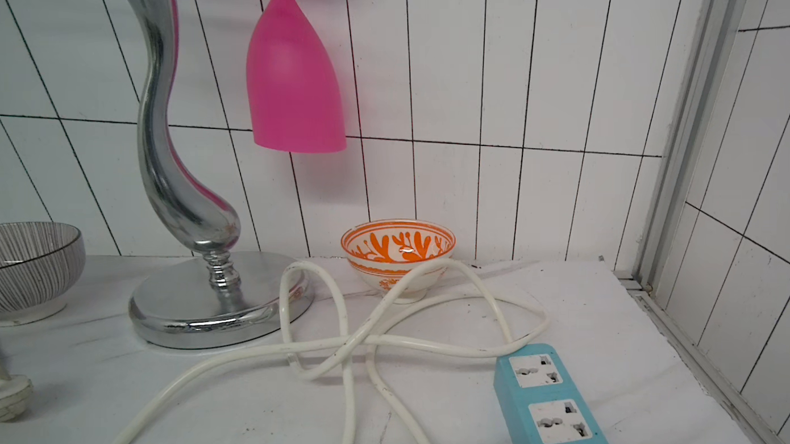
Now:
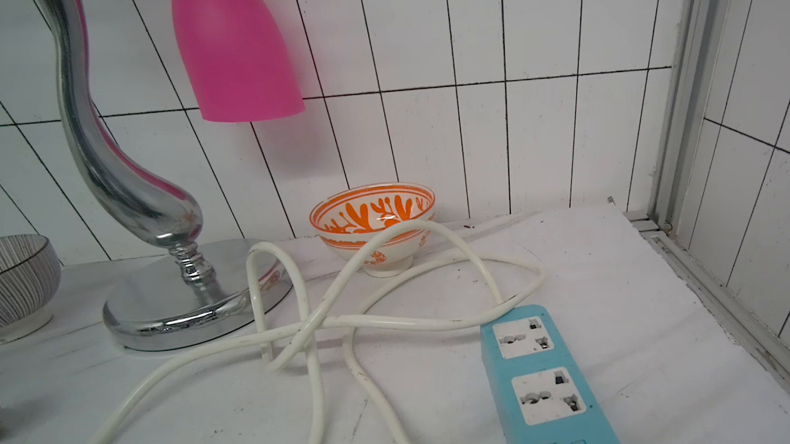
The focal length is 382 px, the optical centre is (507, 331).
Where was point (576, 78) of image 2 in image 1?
[582, 154]
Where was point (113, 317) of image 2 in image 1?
[140, 311]
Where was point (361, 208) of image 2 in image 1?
[383, 238]
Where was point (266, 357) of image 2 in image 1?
[295, 366]
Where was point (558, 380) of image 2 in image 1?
[568, 409]
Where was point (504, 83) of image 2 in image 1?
[521, 149]
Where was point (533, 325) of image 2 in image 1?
[543, 361]
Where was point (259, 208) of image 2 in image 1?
[281, 225]
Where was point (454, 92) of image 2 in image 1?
[478, 150]
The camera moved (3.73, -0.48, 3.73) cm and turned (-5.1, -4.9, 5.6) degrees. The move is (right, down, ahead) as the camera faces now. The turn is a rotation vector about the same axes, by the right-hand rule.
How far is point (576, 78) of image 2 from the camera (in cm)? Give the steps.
In image 1: (582, 154)
Lens distortion: small, but non-square pixels can throw off triangulation
Estimated depth: about 39.0 cm
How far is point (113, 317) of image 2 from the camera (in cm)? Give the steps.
In image 1: (140, 311)
Lens distortion: small
Corrected for the turn = (140, 311) rotated by (5.1, 4.9, -5.6) degrees = (195, 311)
Shift in x = 195 - 113 = 82 px
Pixels from centre = 195 - 507 = -312 px
Depth = (focal length * move right - pixels from centre * move ahead) / shift = (382 * 3.73 - (-312) * 3.73) / 82 = (1424.86 - (-1163.76)) / 82 = 2588.62 / 82 = 31.6 cm
